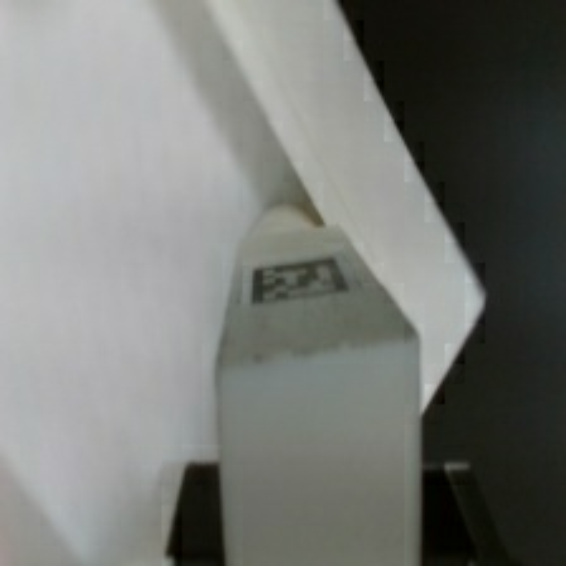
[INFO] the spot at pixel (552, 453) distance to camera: 168mm
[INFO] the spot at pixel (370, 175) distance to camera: 121mm
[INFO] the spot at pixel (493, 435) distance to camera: 165mm
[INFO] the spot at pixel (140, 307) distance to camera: 149mm
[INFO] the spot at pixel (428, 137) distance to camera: 149mm
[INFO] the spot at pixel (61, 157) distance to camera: 141mm
